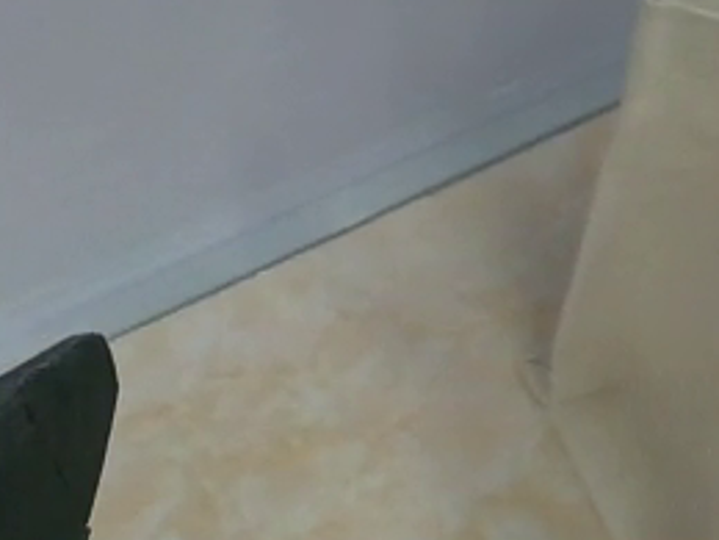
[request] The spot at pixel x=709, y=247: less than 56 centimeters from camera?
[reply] Yes.
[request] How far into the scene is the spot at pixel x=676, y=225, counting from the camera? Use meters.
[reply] 0.336 meters.
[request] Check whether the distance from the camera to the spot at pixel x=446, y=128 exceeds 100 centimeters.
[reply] No.
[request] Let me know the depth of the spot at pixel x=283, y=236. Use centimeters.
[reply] 53.3 centimeters.
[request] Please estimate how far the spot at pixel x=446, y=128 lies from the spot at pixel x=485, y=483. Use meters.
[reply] 0.191 meters.
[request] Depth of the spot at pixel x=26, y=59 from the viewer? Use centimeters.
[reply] 40.5 centimeters.
